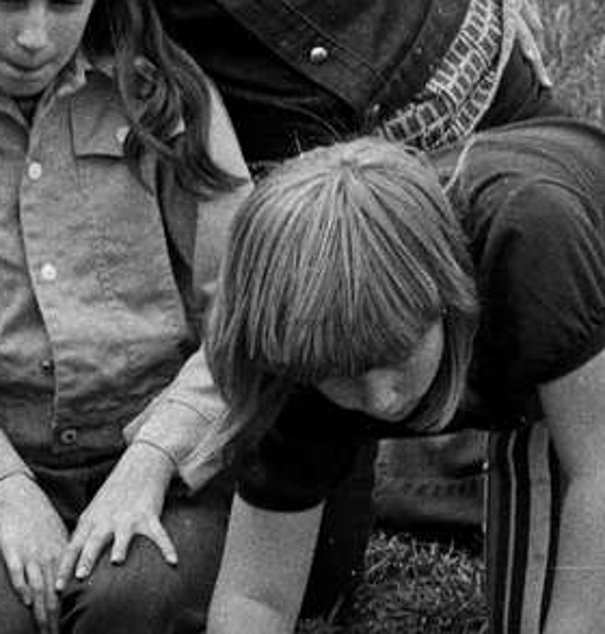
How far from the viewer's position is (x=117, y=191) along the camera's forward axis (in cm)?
977

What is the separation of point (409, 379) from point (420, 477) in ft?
10.1

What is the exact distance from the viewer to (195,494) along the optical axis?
384 inches

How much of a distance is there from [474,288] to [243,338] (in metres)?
0.32

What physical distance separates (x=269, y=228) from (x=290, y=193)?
2.3 inches

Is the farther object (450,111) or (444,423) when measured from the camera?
(450,111)

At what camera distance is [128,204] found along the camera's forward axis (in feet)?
32.1

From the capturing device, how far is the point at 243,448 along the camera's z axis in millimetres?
8463

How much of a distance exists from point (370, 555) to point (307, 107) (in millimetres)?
1213

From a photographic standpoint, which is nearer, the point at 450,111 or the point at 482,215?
the point at 482,215

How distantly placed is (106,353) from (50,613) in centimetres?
50

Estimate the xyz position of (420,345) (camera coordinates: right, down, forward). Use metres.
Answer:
(0.16, 0.04, 7.90)

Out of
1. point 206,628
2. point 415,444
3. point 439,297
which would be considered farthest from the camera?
point 415,444

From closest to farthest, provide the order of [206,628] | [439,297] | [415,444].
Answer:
1. [439,297]
2. [206,628]
3. [415,444]

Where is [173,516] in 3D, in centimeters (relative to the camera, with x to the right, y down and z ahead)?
(-21, 32, 968)

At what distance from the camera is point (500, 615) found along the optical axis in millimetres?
9437

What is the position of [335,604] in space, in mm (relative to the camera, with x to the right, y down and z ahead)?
(57, 492, 10227)

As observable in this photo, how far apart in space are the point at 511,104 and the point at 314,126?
0.41 m

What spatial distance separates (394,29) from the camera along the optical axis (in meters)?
9.76

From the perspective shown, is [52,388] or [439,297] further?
[52,388]

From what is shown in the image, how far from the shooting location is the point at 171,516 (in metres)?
9.68

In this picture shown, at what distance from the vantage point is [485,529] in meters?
10.1

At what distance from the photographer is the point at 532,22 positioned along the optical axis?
1048 cm
